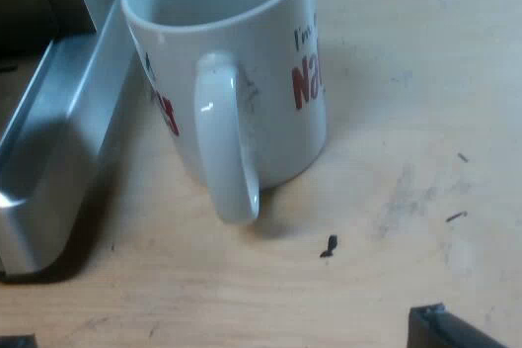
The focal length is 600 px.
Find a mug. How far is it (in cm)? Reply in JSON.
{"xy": [257, 89], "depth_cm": 25.4}
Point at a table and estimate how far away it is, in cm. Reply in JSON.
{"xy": [186, 317], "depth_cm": 26.4}
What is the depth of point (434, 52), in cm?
34.4
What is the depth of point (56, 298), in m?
0.287
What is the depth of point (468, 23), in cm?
35.4
